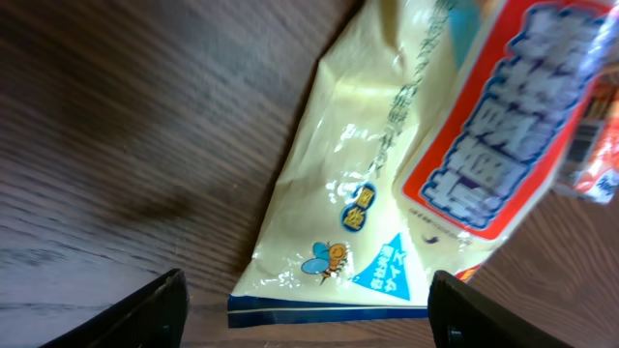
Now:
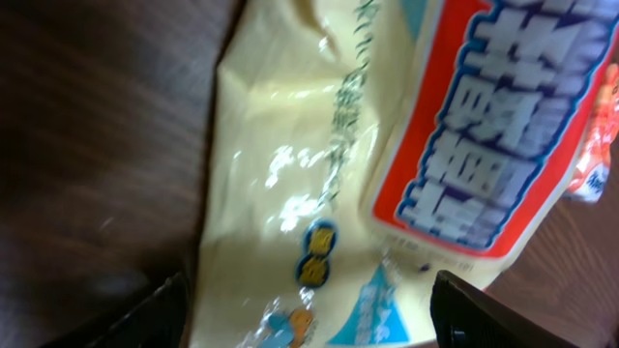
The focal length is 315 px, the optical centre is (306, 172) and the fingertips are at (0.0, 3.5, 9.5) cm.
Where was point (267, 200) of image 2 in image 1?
[334, 159]
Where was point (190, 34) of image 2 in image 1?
[304, 40]
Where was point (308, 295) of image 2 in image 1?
[346, 235]
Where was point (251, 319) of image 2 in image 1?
[304, 241]
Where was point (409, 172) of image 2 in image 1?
[436, 162]
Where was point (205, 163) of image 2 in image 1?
[295, 125]
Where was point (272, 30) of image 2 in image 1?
[364, 44]
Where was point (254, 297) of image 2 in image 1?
[309, 226]
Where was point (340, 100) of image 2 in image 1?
[396, 102]
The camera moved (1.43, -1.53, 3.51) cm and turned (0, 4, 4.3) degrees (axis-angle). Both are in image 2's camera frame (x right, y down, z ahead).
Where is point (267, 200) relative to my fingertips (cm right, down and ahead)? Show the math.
Match in image 1: (334, 159)
Lens distortion: small
With the camera's turn undone = (334, 159) rotated by (0, -4, -4.3) degrees = (311, 158)
Parallax in x = 311 − 267 = 44 px
Pixels from centre = 311 − 306 = 5 px
Depth = (focal length × move right − pixels from centre × move ahead) / parallax = (315 × 1.43 − 5 × 3.51) / 44 = (450.45 − 17.55) / 44 = 432.9 / 44 = 9.8 cm
Right of the camera = (x − centre x) × depth / focal length = (267 − 306) × 9.8 / 315 = -1.2 cm
Down from the camera = (y − centre y) × depth / focal length = (200 − 172) × 9.8 / 315 = 0.9 cm
Offset = (right, down, depth) − fingertips = (-1.2, 0.9, 9.8) − (0.0, 3.5, 9.5) = (-1.2, -2.6, 0.3) cm
Is that point where the fingertips would close? no
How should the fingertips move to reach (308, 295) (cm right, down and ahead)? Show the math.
Match in image 1: (346, 235)
Lens distortion: small
With the camera's turn undone = (346, 235) rotated by (0, -4, -4.3) degrees = (328, 232)
Parallax in y = 232 − 295 = -63 px
Pixels from centre = 232 − 172 = 60 px
Depth = (focal length × move down − pixels from centre × move ahead) / parallax = (315 × (-1.53) − 60 × 3.51) / (-63) = (-481.95 − 210.6) / (-63) = -692.55 / (-63) = 11.0 cm
Right of the camera = (x − centre x) × depth / focal length = (308 − 306) × 11.0 / 315 = 0.1 cm
Down from the camera = (y − centre y) × depth / focal length = (295 − 172) × 11.0 / 315 = 4.3 cm
Offset = (right, down, depth) − fingertips = (0.1, 4.3, 11.0) − (0.0, 3.5, 9.5) = (0.1, 0.8, 1.5) cm
Is that point where the fingertips would close? maybe
